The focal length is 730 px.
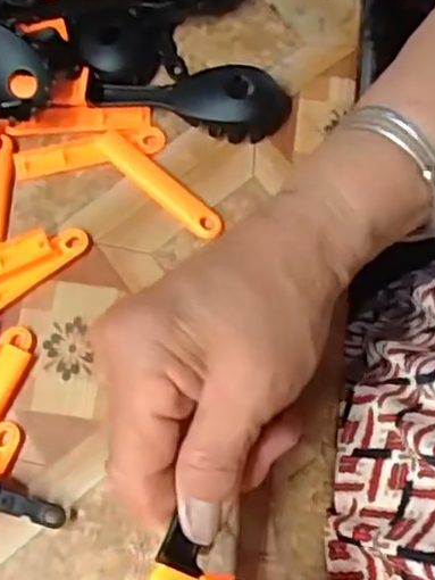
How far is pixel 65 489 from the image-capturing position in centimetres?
30.8

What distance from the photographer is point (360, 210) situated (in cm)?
26.6

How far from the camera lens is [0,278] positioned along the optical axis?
0.338 m

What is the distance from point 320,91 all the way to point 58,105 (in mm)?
136

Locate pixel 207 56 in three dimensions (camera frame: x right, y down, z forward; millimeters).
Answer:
(-6, -124, 388)

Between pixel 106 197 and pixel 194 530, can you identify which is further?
pixel 106 197

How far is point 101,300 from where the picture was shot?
1.115 ft

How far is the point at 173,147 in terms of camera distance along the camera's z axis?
1.209ft

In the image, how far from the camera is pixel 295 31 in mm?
392

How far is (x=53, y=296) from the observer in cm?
34.0

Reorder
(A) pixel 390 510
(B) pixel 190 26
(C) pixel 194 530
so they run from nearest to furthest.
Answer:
(C) pixel 194 530, (A) pixel 390 510, (B) pixel 190 26

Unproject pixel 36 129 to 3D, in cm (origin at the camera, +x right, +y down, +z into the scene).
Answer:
(-9.2, -8.2, 36.9)

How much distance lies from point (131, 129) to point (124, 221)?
5.0cm

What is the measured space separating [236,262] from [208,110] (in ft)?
0.460

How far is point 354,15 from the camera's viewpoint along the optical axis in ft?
1.314

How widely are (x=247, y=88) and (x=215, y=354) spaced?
0.178 metres

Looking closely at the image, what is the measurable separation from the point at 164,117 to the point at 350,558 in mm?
227

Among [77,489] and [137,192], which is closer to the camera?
[77,489]

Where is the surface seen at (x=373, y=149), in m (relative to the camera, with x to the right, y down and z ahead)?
(0.058, -0.053, 0.275)

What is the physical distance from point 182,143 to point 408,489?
0.653ft

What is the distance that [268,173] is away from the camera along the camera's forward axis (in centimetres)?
36.6

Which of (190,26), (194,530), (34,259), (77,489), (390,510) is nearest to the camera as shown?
(194,530)

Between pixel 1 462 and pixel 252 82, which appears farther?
pixel 252 82
